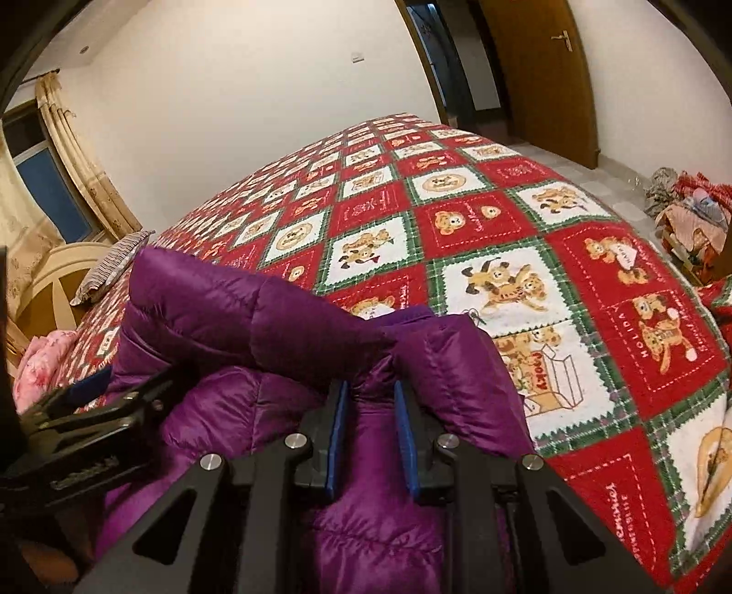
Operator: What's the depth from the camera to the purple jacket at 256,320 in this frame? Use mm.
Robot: 112 mm
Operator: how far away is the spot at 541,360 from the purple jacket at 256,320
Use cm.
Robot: 13.6 cm
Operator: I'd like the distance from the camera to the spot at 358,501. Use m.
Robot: 0.079 m
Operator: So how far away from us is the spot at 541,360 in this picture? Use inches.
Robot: 4.9 in
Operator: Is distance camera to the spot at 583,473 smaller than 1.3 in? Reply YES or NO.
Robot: NO
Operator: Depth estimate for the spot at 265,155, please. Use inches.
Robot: 68.3 in
